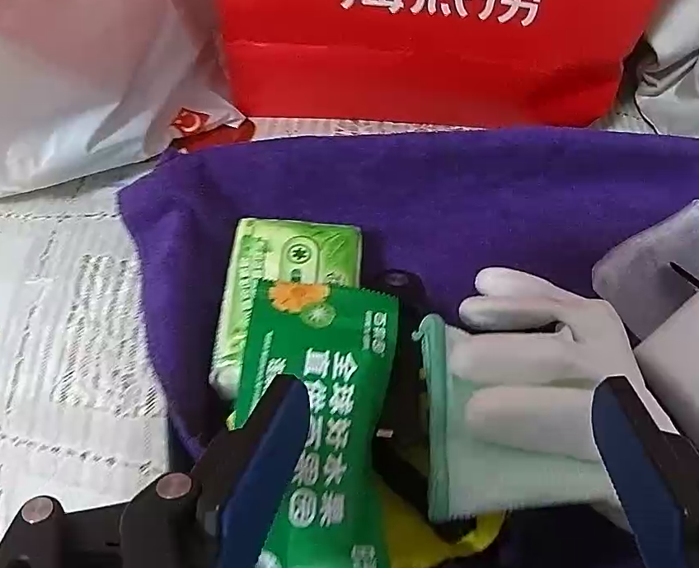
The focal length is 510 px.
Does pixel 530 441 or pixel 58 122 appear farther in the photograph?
pixel 58 122

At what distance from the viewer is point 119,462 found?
18.9 cm

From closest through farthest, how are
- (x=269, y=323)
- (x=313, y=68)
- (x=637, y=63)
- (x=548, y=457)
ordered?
(x=548, y=457) → (x=269, y=323) → (x=313, y=68) → (x=637, y=63)

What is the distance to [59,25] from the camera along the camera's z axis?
173 mm

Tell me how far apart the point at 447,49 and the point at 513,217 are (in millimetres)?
94

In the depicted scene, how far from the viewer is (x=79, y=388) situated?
0.205 metres

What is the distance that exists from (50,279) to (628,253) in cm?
29.6

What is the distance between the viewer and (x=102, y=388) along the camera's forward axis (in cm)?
20.5

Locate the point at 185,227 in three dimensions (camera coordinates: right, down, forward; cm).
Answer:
(-7.0, -2.3, 20.6)

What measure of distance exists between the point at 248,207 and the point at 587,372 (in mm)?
158

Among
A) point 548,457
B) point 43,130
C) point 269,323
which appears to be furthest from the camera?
point 43,130

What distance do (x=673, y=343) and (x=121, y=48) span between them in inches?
11.22

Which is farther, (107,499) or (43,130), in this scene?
(43,130)

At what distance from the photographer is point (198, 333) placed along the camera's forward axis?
188 millimetres

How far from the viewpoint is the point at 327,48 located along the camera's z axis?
242 millimetres

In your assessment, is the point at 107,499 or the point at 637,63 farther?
the point at 637,63

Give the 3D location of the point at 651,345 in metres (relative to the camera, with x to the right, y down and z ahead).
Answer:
(0.122, 0.027, 0.180)

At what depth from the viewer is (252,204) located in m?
0.226

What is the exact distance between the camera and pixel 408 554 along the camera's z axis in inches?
6.01

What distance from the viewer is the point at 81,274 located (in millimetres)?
233

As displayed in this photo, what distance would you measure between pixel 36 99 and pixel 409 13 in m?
0.184

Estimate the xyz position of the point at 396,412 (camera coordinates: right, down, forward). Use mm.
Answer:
(15, 43, 164)

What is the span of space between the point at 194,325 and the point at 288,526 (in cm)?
8.6
